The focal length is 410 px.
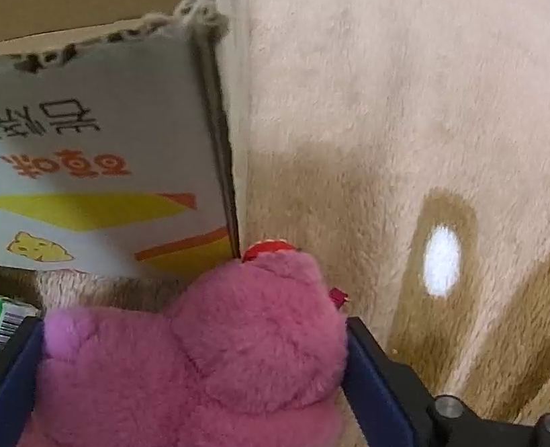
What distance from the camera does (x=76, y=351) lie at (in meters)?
0.090

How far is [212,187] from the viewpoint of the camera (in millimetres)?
81

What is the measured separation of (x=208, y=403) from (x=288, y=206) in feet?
0.290

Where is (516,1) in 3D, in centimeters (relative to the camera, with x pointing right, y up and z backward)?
(17.9, 14.9, -22.6)

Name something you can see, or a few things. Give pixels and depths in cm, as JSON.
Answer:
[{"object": "pink plush", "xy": [195, 392], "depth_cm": 9.4}, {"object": "rug", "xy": [464, 136], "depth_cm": 17.8}, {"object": "box", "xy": [61, 170], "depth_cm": 7.1}]

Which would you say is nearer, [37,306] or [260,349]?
[260,349]

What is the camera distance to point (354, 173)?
169 mm

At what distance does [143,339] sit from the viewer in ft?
0.318

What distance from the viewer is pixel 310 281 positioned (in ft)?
0.358

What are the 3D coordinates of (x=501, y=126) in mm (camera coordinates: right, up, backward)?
(115, 46, -181)

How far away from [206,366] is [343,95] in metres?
0.137

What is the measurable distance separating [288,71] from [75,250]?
0.419ft

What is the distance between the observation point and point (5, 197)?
8.2 cm

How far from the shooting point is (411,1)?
0.699ft

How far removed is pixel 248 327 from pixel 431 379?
0.283ft

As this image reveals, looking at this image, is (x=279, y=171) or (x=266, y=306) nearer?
(x=266, y=306)

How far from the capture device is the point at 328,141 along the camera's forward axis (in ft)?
0.572

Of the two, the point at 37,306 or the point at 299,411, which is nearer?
the point at 299,411
